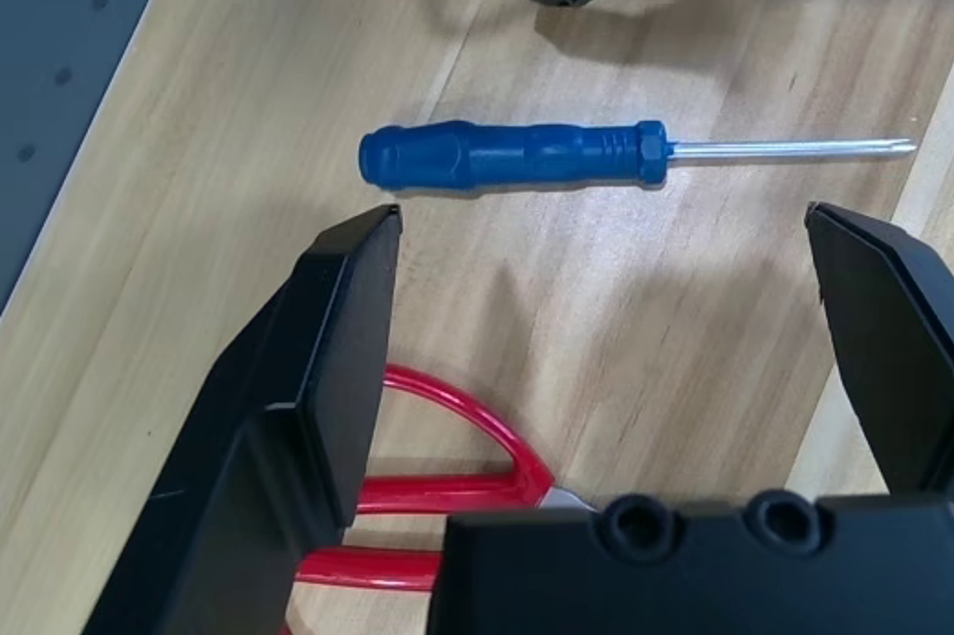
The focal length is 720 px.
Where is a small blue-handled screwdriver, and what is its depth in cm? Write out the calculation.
Location: (520, 158)
Opposite edges: (357, 158), (852, 158)
Apparent size = 852 - 357 = 495 px
Actual size ~ 14.2 cm
Depth = focal length * actual size / apparent size = 720 * 14.2 / 495 = 20.7 cm
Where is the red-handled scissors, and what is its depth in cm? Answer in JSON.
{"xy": [445, 493], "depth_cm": 20.8}
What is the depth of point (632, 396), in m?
0.206
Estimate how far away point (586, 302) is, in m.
0.210
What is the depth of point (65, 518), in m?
0.227
